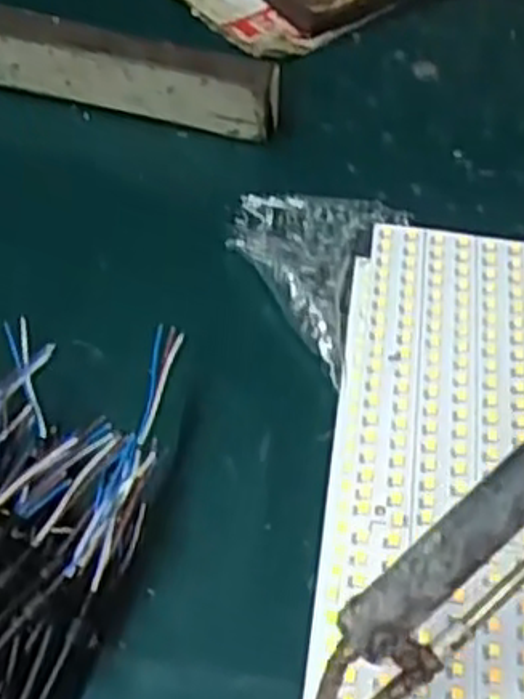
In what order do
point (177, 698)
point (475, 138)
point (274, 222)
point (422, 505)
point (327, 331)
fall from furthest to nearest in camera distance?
point (475, 138) > point (274, 222) > point (327, 331) > point (422, 505) > point (177, 698)

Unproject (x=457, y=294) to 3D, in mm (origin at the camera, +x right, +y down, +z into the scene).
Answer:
(66, -19, 332)

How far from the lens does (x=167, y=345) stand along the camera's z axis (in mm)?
283

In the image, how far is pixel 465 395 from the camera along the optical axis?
1.007 feet

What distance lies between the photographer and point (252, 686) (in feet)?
0.840

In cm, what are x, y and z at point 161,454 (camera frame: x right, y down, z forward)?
(-3.0, 3.1, 28.7)

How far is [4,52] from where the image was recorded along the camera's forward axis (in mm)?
372

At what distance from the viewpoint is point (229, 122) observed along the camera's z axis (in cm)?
37.7

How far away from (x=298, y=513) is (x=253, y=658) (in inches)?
1.76

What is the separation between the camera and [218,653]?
0.260 metres

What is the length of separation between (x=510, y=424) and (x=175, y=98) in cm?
17.7

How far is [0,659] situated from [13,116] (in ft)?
0.756

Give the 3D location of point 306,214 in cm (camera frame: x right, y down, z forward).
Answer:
(1.6, -4.9, 35.3)

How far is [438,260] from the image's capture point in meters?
0.340

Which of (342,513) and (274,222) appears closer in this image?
(342,513)

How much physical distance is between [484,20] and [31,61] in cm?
20.4

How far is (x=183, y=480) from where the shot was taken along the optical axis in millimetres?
286

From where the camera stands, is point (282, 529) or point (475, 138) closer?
point (282, 529)

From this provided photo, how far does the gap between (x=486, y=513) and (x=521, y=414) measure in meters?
0.104

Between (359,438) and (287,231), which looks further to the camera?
(287,231)

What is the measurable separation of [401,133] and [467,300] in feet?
0.307

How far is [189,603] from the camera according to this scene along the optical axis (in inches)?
10.53

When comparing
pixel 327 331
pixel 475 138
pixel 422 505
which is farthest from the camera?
pixel 475 138
